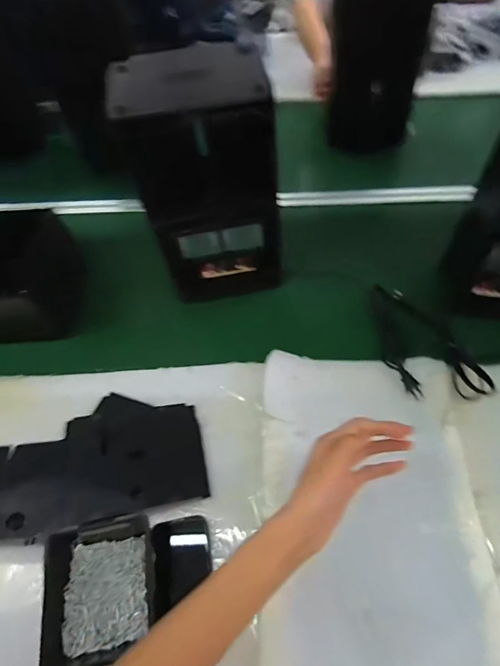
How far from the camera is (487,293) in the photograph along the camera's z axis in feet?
2.309

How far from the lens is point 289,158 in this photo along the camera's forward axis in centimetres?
119.9

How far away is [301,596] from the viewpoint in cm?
45.8

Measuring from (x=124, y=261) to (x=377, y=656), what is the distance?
0.709 meters

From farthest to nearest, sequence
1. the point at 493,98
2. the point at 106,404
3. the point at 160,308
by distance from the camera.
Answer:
the point at 493,98, the point at 160,308, the point at 106,404

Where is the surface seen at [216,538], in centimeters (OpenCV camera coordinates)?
(-4.3, 26.9, 51.3)

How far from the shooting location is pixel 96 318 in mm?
787

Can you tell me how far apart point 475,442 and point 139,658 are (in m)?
0.477

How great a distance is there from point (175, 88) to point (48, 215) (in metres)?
0.380

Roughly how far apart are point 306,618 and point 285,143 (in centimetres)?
114.6

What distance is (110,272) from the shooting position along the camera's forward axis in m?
0.772

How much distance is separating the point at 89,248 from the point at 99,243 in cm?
2.1

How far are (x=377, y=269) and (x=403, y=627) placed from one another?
52.6cm

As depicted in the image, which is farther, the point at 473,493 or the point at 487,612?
the point at 473,493

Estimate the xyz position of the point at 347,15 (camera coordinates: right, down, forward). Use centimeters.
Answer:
(21.1, -68.0, 84.6)

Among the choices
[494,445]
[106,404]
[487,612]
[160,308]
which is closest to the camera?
[487,612]

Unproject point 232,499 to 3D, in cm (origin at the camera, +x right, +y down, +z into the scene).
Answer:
(-2.3, 23.0, 54.2)

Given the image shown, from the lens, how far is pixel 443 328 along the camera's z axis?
655 millimetres

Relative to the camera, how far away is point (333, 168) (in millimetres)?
1139

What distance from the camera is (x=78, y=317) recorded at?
0.786m

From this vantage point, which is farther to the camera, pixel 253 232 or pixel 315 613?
pixel 253 232

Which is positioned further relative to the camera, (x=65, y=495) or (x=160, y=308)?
(x=160, y=308)

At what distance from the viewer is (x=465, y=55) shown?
1.228 meters
